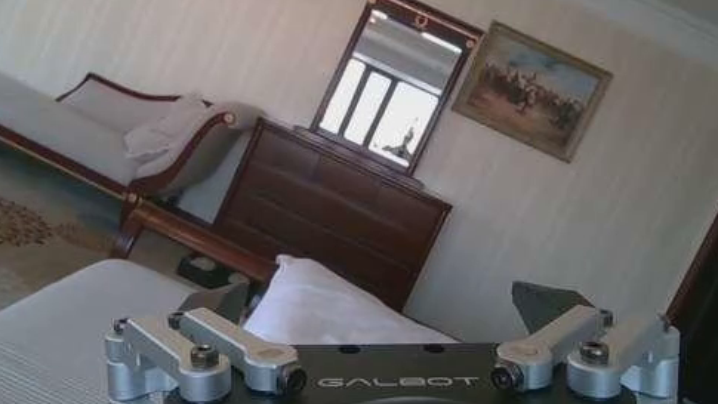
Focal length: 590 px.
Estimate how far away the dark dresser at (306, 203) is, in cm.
323.8
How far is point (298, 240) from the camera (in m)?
3.213
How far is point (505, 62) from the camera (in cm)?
358.5
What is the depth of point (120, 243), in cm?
168.6
